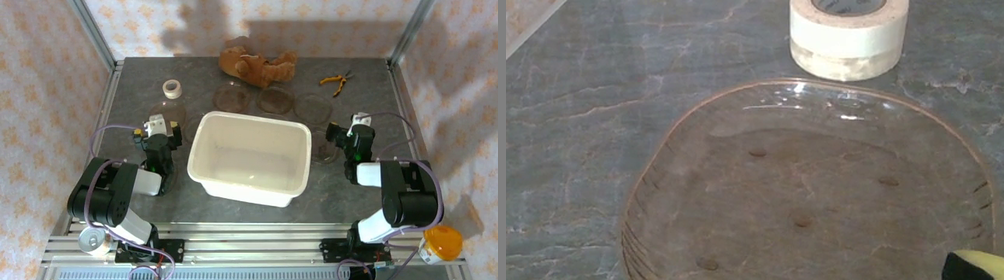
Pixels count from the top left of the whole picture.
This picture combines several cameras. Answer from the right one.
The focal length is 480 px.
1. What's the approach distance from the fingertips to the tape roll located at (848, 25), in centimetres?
18.1 cm
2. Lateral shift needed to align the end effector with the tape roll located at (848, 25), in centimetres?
7.7 cm right
